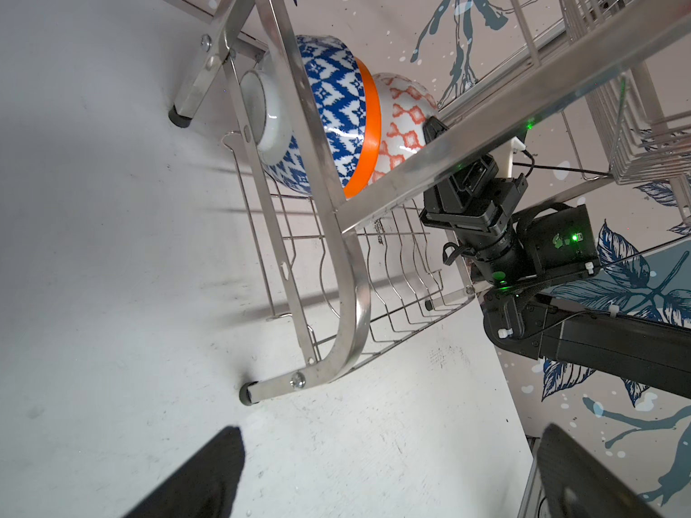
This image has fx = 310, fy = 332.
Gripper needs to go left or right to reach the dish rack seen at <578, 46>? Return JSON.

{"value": "right"}

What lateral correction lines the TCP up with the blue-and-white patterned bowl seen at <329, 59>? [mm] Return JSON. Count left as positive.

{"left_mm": 37}

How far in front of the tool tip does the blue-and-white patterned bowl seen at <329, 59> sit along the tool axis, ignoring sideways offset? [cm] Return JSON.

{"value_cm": 17.9}

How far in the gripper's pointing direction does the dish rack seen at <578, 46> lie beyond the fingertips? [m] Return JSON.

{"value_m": 0.049}

